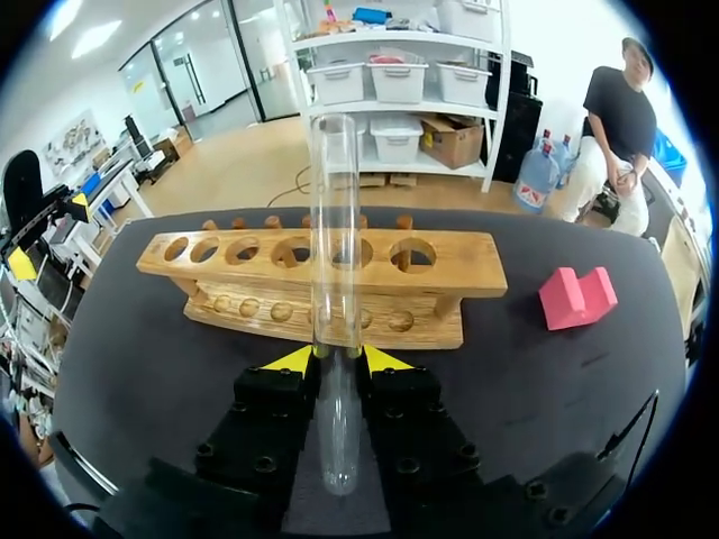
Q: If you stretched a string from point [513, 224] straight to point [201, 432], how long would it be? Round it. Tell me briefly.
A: Looks like 0.37 metres.
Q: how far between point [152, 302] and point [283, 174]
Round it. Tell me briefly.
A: About 1.79 metres, straight-line.
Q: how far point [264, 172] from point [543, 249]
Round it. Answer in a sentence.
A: The distance is about 2.08 metres.
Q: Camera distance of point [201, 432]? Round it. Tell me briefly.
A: Looks like 0.13 metres.
